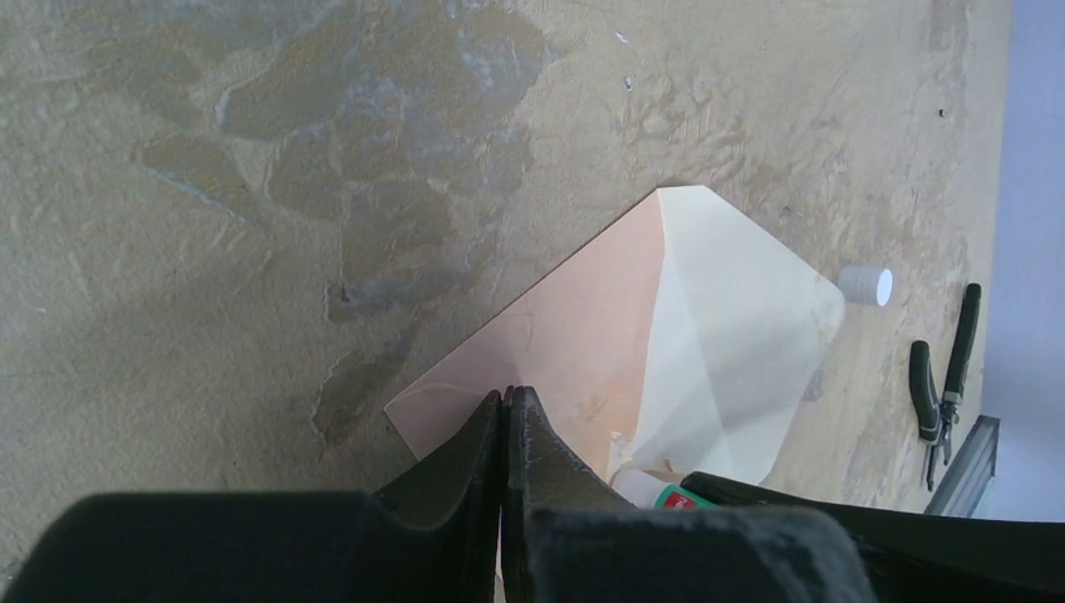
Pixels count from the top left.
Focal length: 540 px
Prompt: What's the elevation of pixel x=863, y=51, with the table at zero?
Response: 0.0 inches

